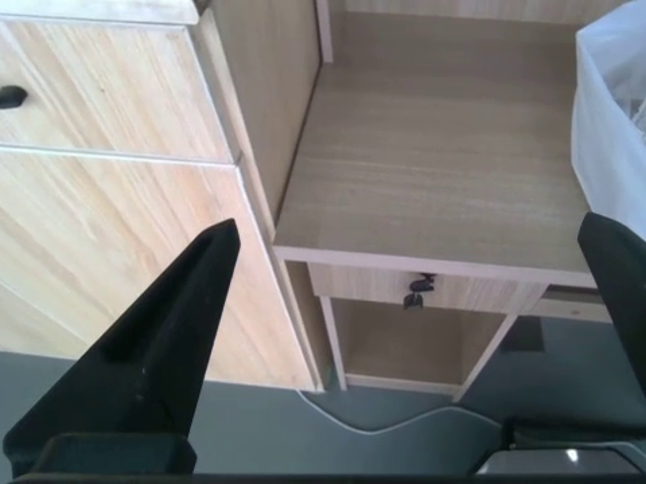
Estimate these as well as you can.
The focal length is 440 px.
depth of the spot at pixel 443,100 relative to the spot at pixel 185,210, how much more
Reply in plain English.
My estimate is 118 millimetres.
How far does the spot at pixel 127,342 lie from the point of view of this shot? Reply in plain English.
That's 91 millimetres.
What's the as-the-crow-flies distance from the spot at pixel 72,288 to the spot at pixel 312,226? Reply in plain English.
Approximately 433 millimetres.
Range to the spot at pixel 312,226? Reply in plain English.
Close to 482 millimetres.
